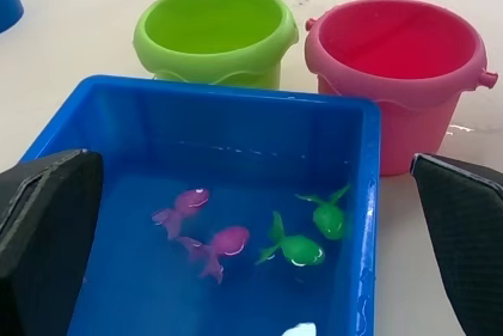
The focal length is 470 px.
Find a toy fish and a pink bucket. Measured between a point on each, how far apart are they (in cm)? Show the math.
Toy fish: at (189, 201), depth ~ 32.6 cm
Pink bucket: at (406, 56), depth ~ 36.8 cm
Offset across the image ~ 19.8 cm
Depth offset = 36.8 - 32.6 = 4.2 cm
Distance = sqrt(offset across the image**2 + depth offset**2) = sqrt(19.8**2 + 4.2**2) = 20.2 cm
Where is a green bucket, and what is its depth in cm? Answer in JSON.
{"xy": [226, 38], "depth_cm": 40.1}
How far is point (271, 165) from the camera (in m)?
0.311
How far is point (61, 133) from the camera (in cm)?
29.0
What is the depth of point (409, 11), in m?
0.353
